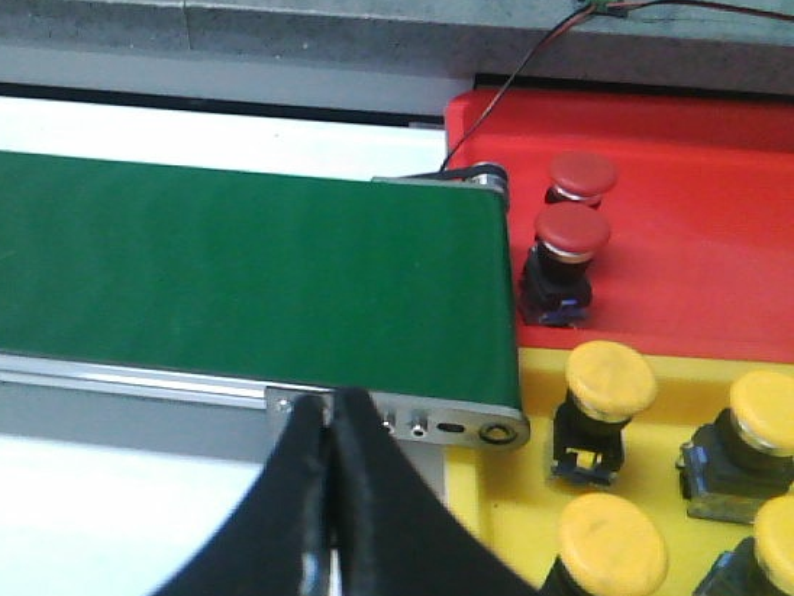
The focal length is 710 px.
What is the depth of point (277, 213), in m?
0.394
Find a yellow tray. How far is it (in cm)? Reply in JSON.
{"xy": [502, 495], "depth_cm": 34.5}
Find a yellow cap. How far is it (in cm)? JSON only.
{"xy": [612, 548], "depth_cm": 25.0}
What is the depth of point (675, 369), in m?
0.366
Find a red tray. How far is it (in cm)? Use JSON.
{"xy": [693, 276], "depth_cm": 45.4}
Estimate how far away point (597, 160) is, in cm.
41.6
